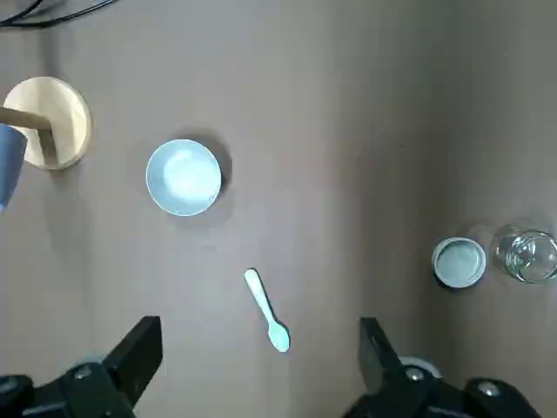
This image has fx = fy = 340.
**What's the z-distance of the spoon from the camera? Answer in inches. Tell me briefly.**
The spoon lies at roughly 23.4 in from the camera.

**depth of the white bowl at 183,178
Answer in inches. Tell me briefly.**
The camera is separated from the white bowl at 183,178 by 22.3 in.

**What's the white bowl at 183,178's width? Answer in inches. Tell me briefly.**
Side to side, the width of the white bowl at 183,178 is about 4.7 in.

